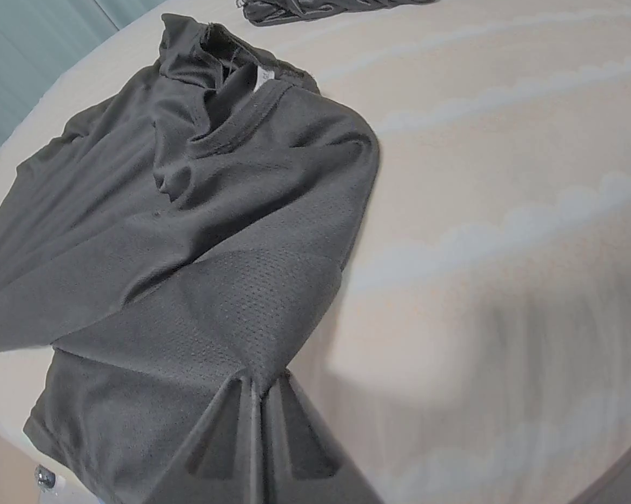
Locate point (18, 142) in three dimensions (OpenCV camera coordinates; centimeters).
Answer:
(-89.0, -32.5, 50.5)

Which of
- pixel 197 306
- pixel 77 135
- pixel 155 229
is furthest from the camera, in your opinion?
pixel 77 135

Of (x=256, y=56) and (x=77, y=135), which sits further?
(x=77, y=135)

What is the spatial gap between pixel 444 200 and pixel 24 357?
0.976 feet

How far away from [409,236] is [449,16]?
0.214 metres

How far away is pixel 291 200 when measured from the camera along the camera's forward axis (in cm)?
13.2

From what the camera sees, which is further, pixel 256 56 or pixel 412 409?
pixel 256 56

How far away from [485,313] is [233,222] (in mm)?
113

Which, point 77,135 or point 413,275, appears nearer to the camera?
point 413,275

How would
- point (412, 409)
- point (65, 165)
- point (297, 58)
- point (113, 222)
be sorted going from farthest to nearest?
point (65, 165) > point (297, 58) > point (113, 222) > point (412, 409)

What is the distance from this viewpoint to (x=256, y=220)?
13.2cm

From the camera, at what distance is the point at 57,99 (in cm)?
54.5

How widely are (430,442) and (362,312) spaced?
0.053 meters

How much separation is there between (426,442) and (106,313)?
165mm

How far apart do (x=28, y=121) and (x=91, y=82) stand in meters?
0.537

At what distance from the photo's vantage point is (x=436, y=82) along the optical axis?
0.502ft

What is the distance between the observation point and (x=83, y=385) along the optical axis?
11.2 cm

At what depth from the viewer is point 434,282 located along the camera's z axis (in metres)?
0.107

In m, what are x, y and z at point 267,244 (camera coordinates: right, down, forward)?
(-0.021, -0.003, 0.123)

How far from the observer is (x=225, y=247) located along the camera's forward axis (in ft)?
0.424

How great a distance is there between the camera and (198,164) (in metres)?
0.131

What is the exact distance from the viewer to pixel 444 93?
0.485ft

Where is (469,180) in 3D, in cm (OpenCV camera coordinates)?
(7.1, -3.1, 12.1)
